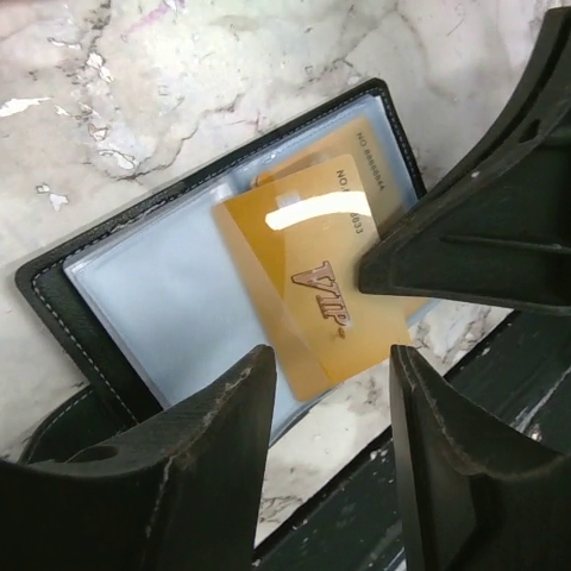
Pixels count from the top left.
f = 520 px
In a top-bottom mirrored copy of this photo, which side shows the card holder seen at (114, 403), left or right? Left.
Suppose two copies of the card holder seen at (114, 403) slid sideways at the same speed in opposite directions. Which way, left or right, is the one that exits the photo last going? Right.
